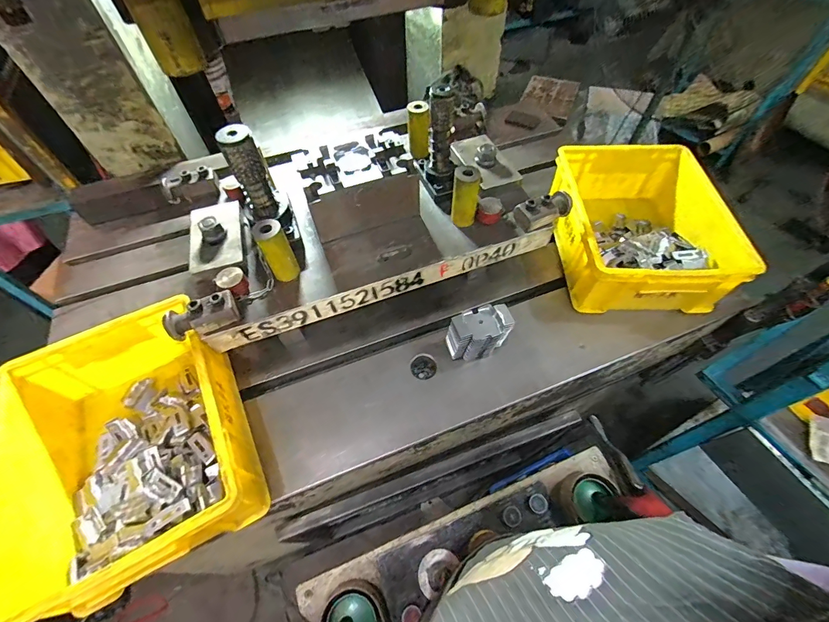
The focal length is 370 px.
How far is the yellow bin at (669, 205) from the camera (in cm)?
71.4
